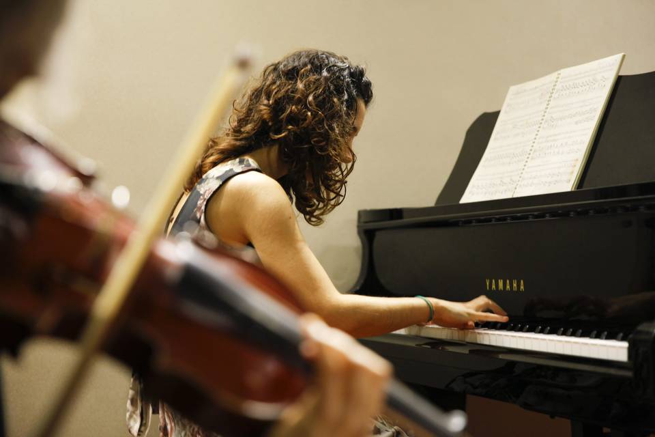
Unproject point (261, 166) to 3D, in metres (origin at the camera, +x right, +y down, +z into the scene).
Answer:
(-0.17, -0.14, 1.56)

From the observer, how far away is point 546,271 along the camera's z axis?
66.1 inches

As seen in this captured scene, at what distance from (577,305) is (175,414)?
3.46 ft

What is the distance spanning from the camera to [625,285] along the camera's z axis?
1504 millimetres

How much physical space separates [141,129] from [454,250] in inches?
53.6

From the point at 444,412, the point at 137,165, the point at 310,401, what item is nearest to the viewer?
the point at 310,401

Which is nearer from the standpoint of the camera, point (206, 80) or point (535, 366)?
point (535, 366)

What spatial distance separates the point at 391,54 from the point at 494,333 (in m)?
1.85

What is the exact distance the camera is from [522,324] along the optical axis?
168cm

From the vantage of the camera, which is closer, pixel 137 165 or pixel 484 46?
pixel 137 165

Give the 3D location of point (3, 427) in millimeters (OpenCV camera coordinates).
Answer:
(-361, 233, 670)

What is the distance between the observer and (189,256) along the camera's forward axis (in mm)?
521

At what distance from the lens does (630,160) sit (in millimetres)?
1878

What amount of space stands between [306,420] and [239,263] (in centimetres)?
18

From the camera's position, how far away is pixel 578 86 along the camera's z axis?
2086 millimetres

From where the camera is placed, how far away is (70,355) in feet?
7.59

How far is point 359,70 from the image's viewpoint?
1.69 meters

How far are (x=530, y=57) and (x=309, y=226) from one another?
1519 mm

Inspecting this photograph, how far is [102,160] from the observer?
2.38 metres

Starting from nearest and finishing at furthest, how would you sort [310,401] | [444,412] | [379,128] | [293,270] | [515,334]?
[310,401] → [293,270] → [515,334] → [444,412] → [379,128]

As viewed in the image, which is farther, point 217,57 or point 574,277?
point 217,57

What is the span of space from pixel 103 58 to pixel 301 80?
1.19m

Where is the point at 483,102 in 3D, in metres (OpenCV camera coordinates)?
(0.82, -0.61, 3.16)
